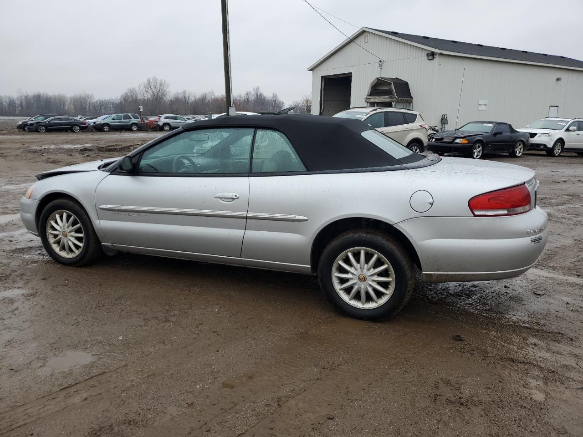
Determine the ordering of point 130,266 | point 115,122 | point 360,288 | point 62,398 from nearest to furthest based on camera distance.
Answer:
point 62,398, point 360,288, point 130,266, point 115,122

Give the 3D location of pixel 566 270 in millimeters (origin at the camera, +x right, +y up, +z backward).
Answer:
(2906, -547, -4836)

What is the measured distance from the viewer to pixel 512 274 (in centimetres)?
333

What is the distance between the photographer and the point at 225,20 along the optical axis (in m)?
17.3

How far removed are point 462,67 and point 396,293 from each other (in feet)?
78.1

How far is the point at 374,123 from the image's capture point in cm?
1445

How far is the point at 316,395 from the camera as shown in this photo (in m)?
2.62

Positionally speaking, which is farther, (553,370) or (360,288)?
(360,288)

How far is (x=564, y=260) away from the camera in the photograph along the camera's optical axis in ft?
17.0

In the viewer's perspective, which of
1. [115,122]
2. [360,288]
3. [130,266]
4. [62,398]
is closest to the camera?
[62,398]

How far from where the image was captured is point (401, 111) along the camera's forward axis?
15.2m

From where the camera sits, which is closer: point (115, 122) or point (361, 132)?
point (361, 132)

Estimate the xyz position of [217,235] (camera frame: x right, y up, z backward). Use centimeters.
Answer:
(-64, -14, -395)

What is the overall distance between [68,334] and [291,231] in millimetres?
1820

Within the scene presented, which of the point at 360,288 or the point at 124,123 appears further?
the point at 124,123

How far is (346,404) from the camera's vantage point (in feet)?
8.32

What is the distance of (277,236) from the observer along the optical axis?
12.3ft

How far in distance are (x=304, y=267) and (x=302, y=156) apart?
2.99 ft

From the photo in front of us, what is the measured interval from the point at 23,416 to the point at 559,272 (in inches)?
191

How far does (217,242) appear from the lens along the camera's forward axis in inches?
156

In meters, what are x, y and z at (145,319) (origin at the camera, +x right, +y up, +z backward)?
(-1.15, -0.79, -3.58)

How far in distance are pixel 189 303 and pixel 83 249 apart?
147 centimetres

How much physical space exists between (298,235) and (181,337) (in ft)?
3.85
